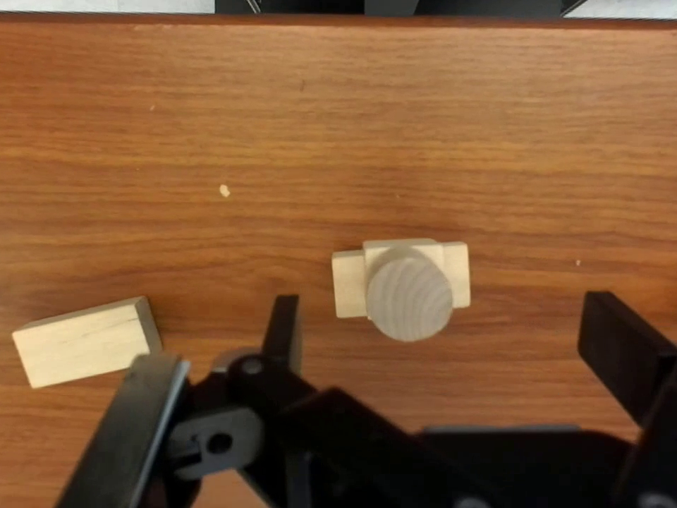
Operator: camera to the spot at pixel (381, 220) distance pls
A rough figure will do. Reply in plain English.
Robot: Looking through the camera, the spot at pixel (381, 220) is about 25 centimetres away.
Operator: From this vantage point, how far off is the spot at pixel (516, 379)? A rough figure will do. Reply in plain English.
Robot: As far as I can tell, the spot at pixel (516, 379) is 26 centimetres from the camera.
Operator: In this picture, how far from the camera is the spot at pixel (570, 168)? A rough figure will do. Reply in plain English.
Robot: The distance between the lens and the spot at pixel (570, 168) is 24 centimetres.
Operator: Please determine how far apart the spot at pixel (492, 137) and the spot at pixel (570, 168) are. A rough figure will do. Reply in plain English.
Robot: The spot at pixel (492, 137) and the spot at pixel (570, 168) are 4 centimetres apart.
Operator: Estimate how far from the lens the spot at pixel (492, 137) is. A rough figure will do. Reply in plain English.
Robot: Relative to the camera, the spot at pixel (492, 137) sits at a depth of 24 centimetres.
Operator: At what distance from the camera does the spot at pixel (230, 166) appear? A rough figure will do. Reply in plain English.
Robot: The distance between the lens and the spot at pixel (230, 166) is 25 centimetres.
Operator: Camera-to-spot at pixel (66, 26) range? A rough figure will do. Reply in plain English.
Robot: The spot at pixel (66, 26) lies at roughly 24 centimetres from the camera.
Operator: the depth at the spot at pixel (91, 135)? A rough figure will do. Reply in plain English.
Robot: The picture puts the spot at pixel (91, 135) at a depth of 25 centimetres.
